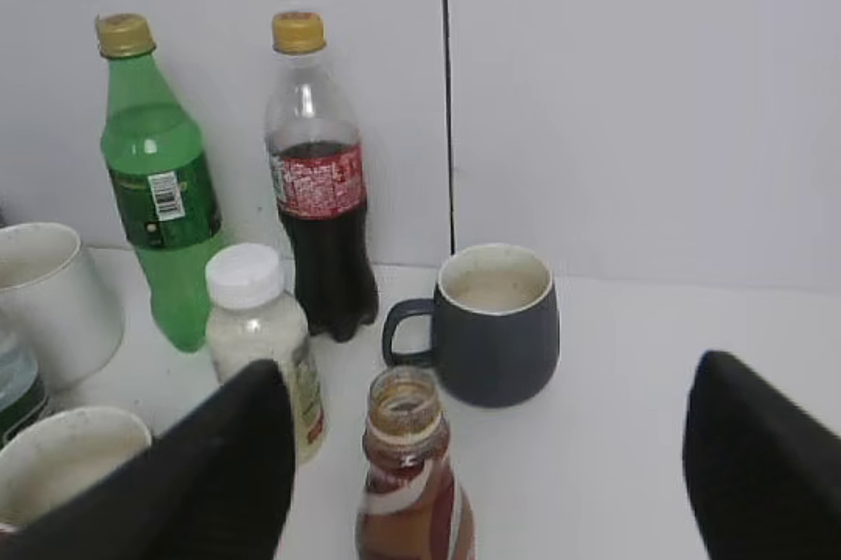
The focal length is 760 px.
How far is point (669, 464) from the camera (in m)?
0.47
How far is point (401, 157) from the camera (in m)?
0.58
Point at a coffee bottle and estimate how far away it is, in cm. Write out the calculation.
Position in the image: (412, 537)
Endpoints: (358, 513), (470, 508)
Size in pixels = sqrt((470 - 358)^2 + (513 - 508)^2) = 112 px
Actual size: about 5.0 cm
Distance from the camera = focal length * actual size / size in pixels = 760 * 5.0 / 112 = 33.9 cm
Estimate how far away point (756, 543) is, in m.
0.09
